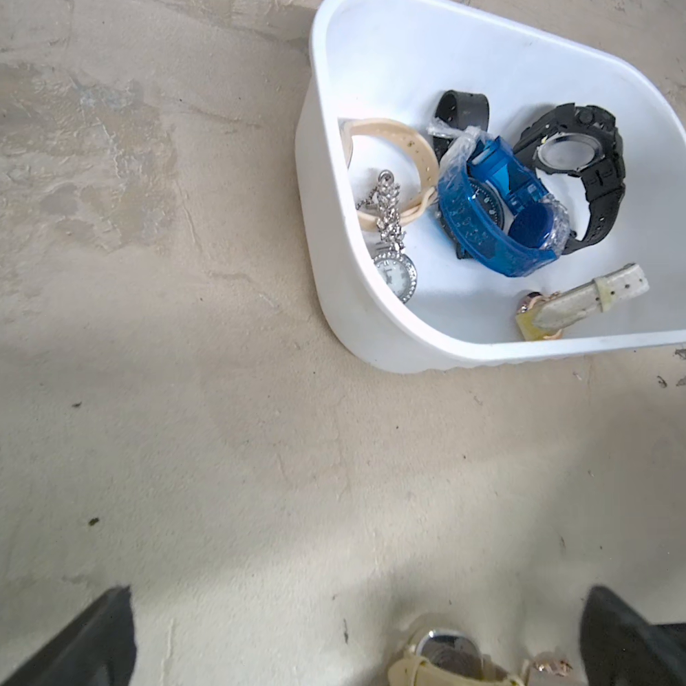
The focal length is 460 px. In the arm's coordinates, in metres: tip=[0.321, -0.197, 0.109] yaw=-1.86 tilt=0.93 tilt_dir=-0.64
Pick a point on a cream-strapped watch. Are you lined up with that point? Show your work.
Cream-strapped watch: pixel (384, 129)
Going straight down, the gripper lands at: (259, 578)
Offset right in the image: about 0.042 m
Offset up in the image: about 0.197 m
Image right, in the arm's axes = (cos(yaw), sin(yaw)) = (cos(-1.86), sin(-1.86)) = (-0.285, -0.958)
Image up, in the arm's axes = (-sin(yaw), cos(yaw)) = (0.958, -0.285)
Move = offset right * image right + offset up * image up = 0.042 * (-0.285, -0.958) + 0.197 * (0.958, -0.285) = (0.177, -0.096) m
Target = tip + move = (0.321, -0.197) + (0.177, -0.096) = (0.498, -0.293) m
Distance to move = sqrt(0.177^2 + (-0.096)^2) = 0.201 m
Lined up (within 0.02 m)? 0.201 >= 0.02, so no
